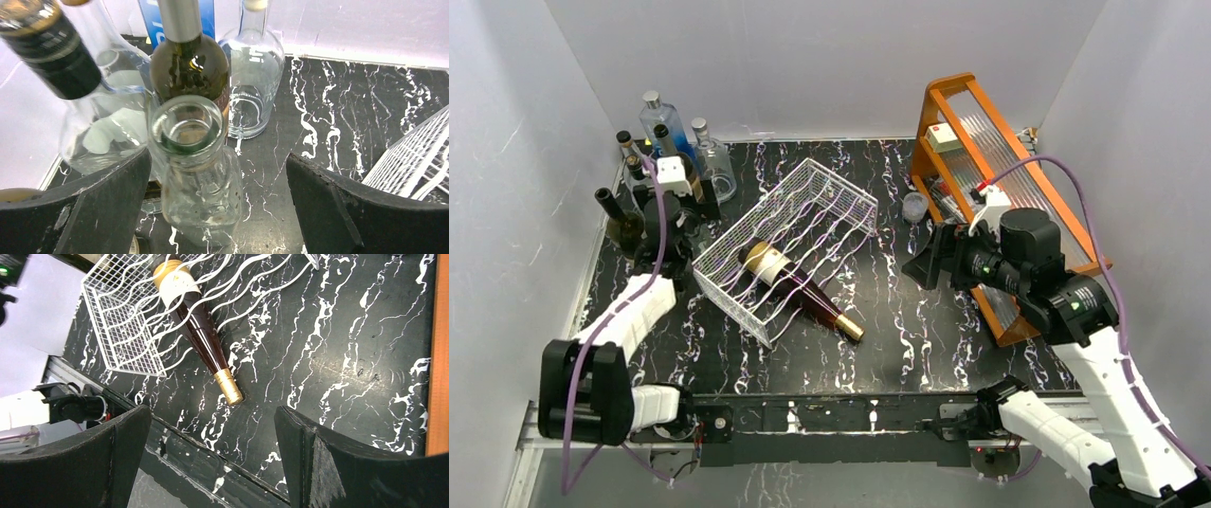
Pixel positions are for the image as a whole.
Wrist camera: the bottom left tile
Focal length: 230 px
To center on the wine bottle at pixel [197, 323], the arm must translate left.
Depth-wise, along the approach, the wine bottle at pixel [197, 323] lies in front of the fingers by 26.9cm.
